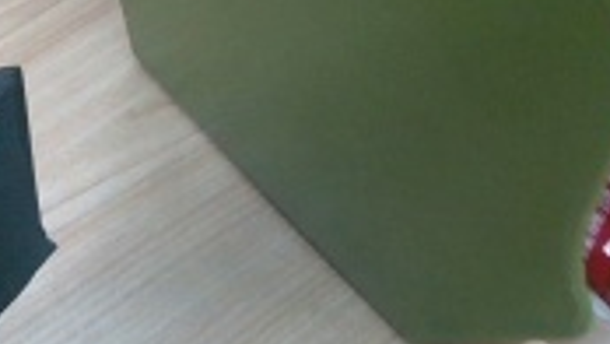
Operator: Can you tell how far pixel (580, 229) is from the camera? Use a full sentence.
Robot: Measured from the camera, pixel (580, 229) is 4.3 inches away.
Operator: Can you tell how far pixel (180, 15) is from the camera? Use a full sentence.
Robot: Measured from the camera, pixel (180, 15) is 7.2 inches away.
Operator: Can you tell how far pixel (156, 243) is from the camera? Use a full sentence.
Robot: Measured from the camera, pixel (156, 243) is 8.1 inches away.
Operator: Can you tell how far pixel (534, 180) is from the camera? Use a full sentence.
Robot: Measured from the camera, pixel (534, 180) is 4.3 inches away.
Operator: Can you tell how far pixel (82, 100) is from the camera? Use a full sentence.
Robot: Measured from the camera, pixel (82, 100) is 9.0 inches away.
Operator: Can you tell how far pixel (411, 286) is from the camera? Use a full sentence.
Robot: Measured from the camera, pixel (411, 286) is 6.5 inches away.
